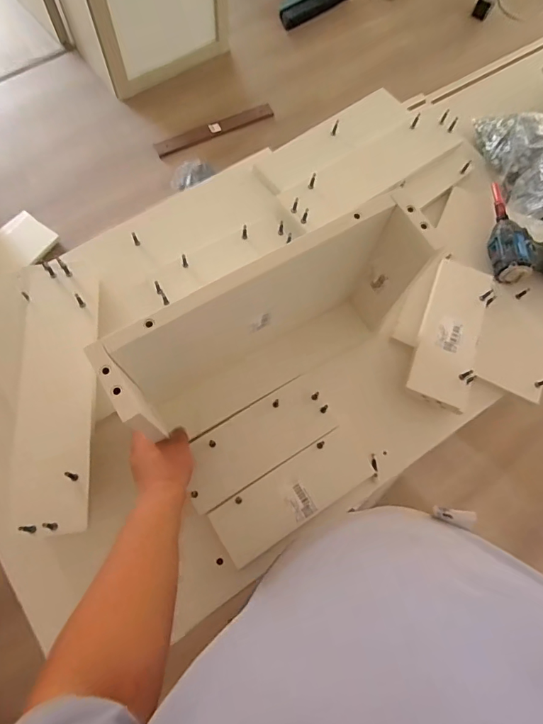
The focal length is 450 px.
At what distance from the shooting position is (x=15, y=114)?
201.8 cm

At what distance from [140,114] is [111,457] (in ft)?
6.426

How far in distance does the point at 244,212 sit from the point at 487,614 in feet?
2.266

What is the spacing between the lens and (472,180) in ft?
2.851

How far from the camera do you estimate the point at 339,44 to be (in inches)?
90.08

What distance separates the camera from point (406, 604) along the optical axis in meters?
0.314

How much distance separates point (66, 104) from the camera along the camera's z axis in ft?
6.844

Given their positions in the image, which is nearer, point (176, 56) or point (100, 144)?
point (100, 144)

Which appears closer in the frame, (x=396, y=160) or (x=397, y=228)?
(x=397, y=228)

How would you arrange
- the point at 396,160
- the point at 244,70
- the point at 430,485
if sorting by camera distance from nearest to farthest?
the point at 396,160 < the point at 430,485 < the point at 244,70

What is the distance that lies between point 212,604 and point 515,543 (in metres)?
1.188

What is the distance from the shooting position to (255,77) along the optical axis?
7.033 feet

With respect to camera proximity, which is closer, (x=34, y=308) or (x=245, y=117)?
(x=34, y=308)

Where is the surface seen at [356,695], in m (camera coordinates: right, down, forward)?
(0.046, 0.182, 0.244)

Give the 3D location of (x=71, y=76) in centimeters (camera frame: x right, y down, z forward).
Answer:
(-97.5, -139.8, 218.4)

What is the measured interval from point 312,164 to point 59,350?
546 mm

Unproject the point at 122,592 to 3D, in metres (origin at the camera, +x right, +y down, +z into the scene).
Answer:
(-0.135, 0.210, 0.407)

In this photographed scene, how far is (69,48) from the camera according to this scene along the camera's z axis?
2.248m

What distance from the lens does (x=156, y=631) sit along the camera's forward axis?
41.3 centimetres

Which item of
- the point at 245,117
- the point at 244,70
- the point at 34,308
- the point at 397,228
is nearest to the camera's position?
the point at 397,228

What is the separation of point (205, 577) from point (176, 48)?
95.71 inches

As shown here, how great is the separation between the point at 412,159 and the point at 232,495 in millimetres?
696

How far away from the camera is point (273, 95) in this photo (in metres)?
2.074
